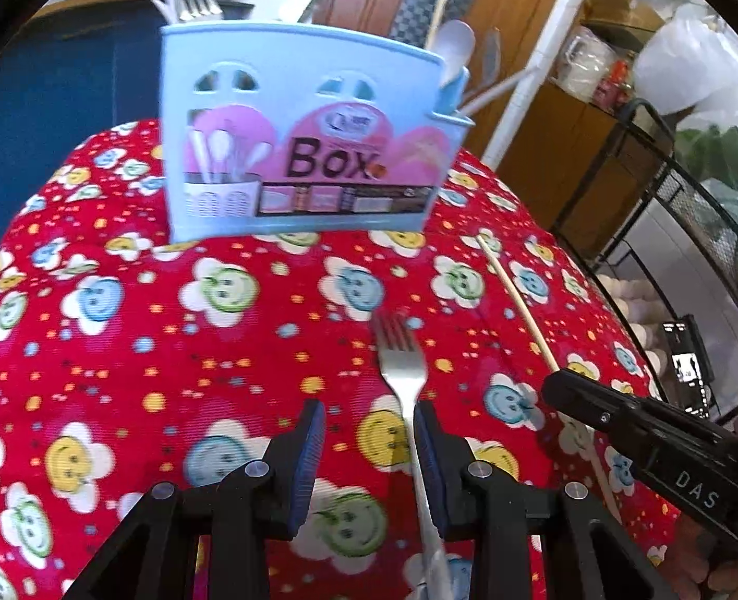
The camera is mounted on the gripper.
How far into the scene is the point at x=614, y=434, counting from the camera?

4.0 inches

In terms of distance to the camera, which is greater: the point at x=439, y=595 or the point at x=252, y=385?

The point at x=252, y=385

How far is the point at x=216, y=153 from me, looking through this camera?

5.6 inches

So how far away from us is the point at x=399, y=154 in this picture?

7.2 inches

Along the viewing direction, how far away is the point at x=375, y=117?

6.0 inches

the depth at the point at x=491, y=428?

5.8 inches

